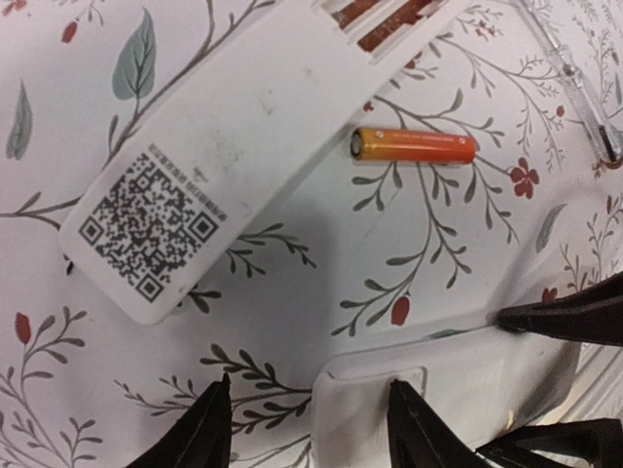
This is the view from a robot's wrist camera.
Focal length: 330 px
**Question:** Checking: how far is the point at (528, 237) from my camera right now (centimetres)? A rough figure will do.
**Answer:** 12 centimetres

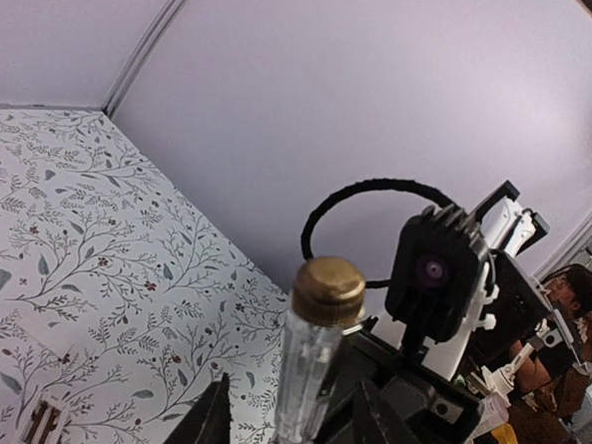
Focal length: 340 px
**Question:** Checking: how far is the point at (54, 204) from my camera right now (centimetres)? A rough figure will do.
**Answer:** 41 centimetres

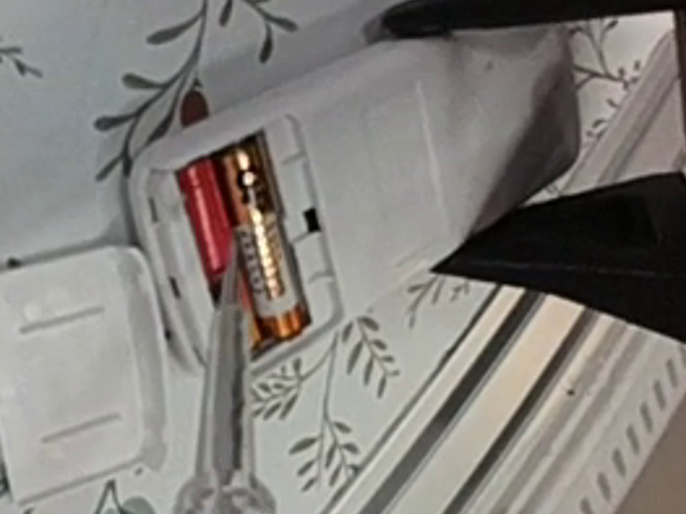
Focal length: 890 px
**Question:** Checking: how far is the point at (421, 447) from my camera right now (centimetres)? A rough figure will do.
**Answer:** 24 centimetres

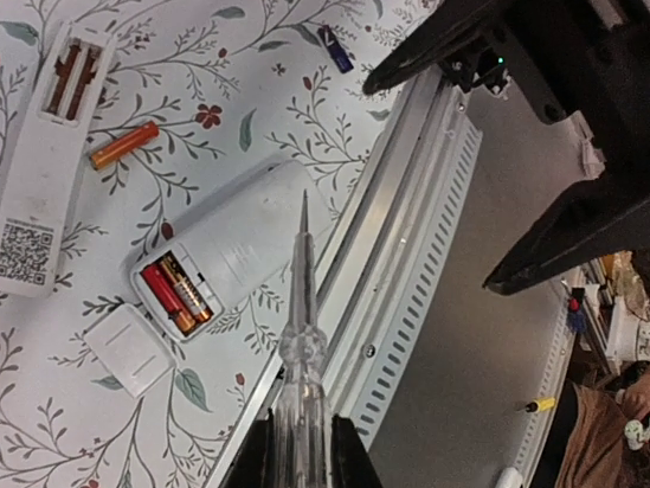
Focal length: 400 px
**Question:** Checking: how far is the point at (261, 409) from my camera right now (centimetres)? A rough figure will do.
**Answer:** 25 centimetres

